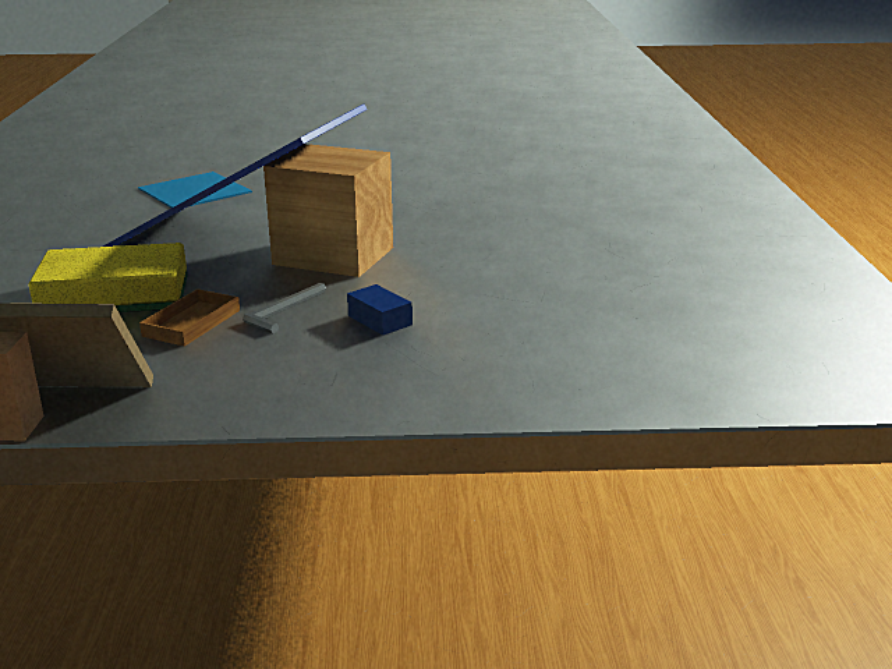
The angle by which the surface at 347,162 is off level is 0 degrees.
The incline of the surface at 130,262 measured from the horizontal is 0 degrees.
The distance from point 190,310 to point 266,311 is 2.5 inches.
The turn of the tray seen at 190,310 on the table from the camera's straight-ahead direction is 25 degrees.
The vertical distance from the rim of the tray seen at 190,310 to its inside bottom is 0.4 inches.
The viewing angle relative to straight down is 64 degrees.
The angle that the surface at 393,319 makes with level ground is 90 degrees.
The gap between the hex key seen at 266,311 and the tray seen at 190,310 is 0.6 inches.
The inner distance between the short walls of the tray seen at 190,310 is 2.6 inches.
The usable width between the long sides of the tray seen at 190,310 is 1.5 inches.
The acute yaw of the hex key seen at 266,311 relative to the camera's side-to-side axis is 51 degrees.
